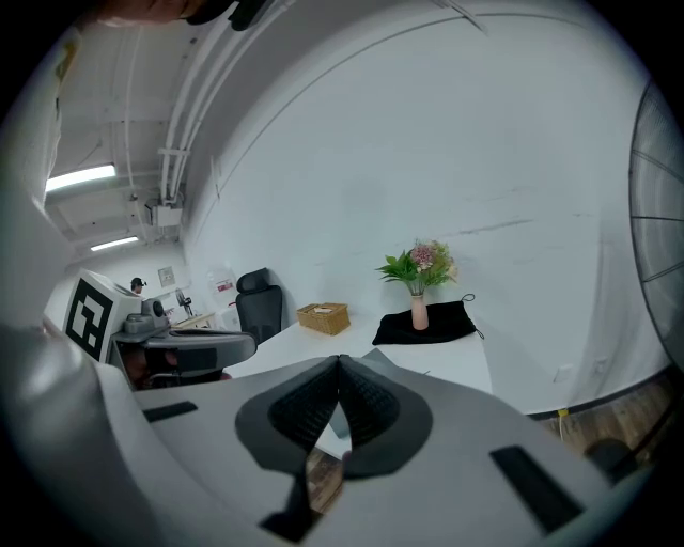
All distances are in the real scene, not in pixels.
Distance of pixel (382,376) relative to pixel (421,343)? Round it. 47 centimeters
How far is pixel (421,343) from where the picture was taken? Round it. 45 centimeters
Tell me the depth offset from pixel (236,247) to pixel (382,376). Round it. -130 centimeters
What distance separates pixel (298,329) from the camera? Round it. 82 centimeters
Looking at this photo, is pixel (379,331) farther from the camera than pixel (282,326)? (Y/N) N
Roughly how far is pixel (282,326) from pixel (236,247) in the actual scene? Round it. 88 centimeters
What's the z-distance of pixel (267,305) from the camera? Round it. 108 centimeters
